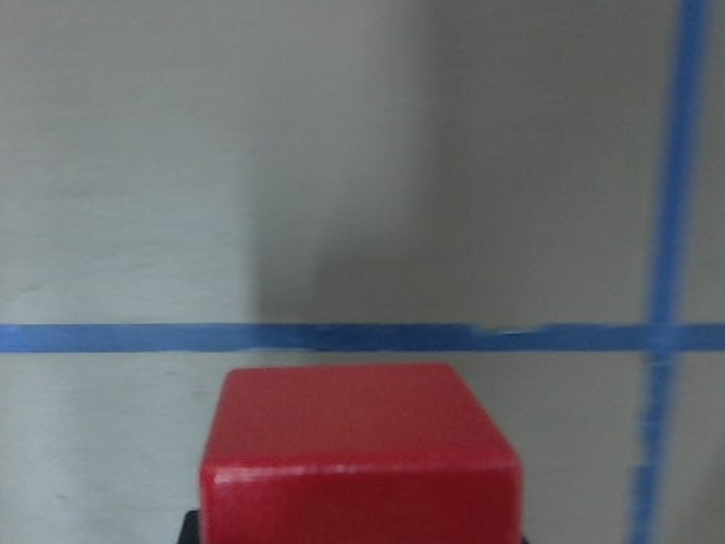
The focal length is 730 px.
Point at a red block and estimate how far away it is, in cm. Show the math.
Position in the image: (362, 486)
Opposite edges: (201, 512), (520, 512)
Size in pixels = 520 − 201 = 319 px
Physical size ≈ 5.0 cm
Depth = focal length × physical size ÷ size in pixels = 730 × 5.0 ÷ 319 = 11.4 cm
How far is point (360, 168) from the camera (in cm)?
26.0
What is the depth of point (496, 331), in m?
0.270
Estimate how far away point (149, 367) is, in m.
0.272
